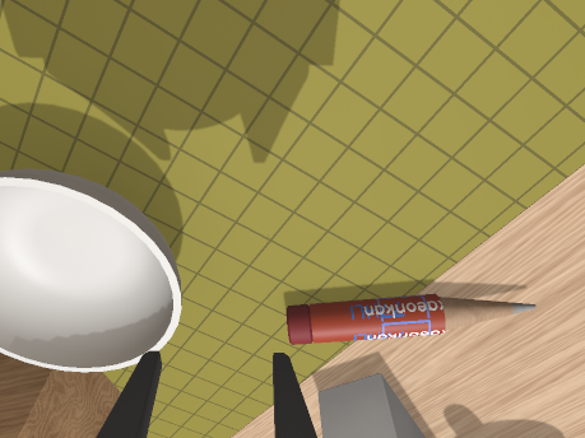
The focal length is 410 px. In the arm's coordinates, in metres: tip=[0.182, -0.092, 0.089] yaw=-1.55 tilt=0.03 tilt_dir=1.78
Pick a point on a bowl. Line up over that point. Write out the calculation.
Bowl: pixel (49, 269)
Going straight down, the gripper lands at: (235, 213)
Gap right in the picture ≈ -0.084 m
Gap up in the picture ≈ -0.029 m
Picture right, in the arm's axes = (cos(yaw), sin(yaw)) = (cos(-1.55), sin(-1.55)) = (0.021, -1.000)
Picture up, in the arm's axes = (-sin(yaw), cos(yaw)) = (1.000, 0.021)
Move = gap right × picture right + gap up × picture up = -0.084 × (0.021, -1.000) + (-0.029) × (1.000, 0.021) = (-0.031, 0.083) m
Target = tip + move = (0.182, -0.092) + (-0.031, 0.083) = (0.151, -0.009) m
Length of the move = √((-0.031)² + 0.083²) = 0.089 m
Lined up already (within 0.02 m)? 0.089 ≥ 0.02, so no
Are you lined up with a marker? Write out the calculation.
Marker: pixel (390, 317)
Going straight down, the gripper lands at: (235, 213)
Gap right in the picture ≈ 0.067 m
Gap up in the picture ≈ -0.042 m
Picture right, in the arm's axes = (cos(yaw), sin(yaw)) = (cos(-1.55), sin(-1.55)) = (0.021, -1.000)
Picture up, in the arm's axes = (-sin(yaw), cos(yaw)) = (1.000, 0.021)
Move = gap right × picture right + gap up × picture up = 0.067 × (0.021, -1.000) + (-0.042) × (1.000, 0.021) = (-0.041, -0.068) m
Target = tip + move = (0.182, -0.092) + (-0.041, -0.068) = (0.141, -0.160) m
Length of the move = √((-0.041)² + (-0.068)²) = 0.079 m
Lined up (within 0.02 m)? 0.079 ≥ 0.02, so no
